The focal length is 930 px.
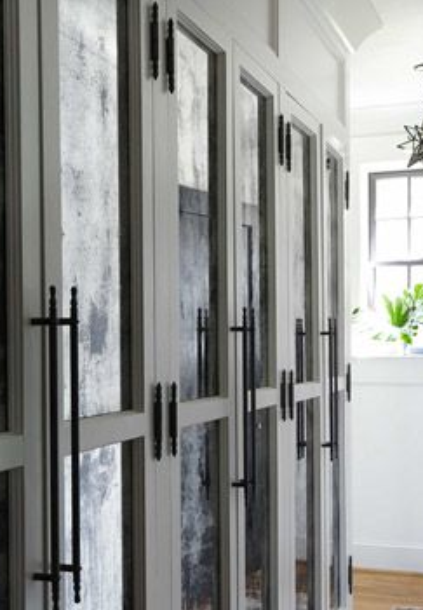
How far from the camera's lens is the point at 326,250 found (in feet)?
11.3

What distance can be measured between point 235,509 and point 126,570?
1.92ft

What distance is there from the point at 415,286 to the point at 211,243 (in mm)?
3364

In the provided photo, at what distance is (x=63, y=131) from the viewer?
1.57 m

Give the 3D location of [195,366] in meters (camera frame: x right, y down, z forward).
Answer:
(-0.04, 0.14, 2.12)

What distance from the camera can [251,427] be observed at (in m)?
2.33

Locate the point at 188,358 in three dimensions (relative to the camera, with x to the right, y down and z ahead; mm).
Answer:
(-51, 120, 2083)

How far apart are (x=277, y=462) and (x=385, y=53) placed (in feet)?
8.24

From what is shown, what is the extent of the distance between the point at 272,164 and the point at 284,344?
54cm

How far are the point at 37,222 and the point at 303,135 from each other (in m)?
1.87

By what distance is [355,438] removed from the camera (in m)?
5.52

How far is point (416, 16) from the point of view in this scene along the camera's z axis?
3947 millimetres

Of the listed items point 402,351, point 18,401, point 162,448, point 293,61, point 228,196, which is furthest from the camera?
point 402,351

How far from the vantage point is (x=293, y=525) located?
2854mm

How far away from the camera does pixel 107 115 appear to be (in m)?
1.74

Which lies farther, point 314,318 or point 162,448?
point 314,318

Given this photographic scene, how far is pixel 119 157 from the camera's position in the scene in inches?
70.2

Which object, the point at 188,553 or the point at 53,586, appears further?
the point at 188,553

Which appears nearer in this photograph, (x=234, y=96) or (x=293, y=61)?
(x=234, y=96)

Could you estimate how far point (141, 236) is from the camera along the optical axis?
5.96ft

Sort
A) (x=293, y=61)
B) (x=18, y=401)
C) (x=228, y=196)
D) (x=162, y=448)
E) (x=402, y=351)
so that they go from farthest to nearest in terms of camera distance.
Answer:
(x=402, y=351)
(x=293, y=61)
(x=228, y=196)
(x=162, y=448)
(x=18, y=401)

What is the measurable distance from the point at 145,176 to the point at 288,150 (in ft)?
3.69

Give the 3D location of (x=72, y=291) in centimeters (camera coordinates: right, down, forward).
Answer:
(-21, -2, 143)
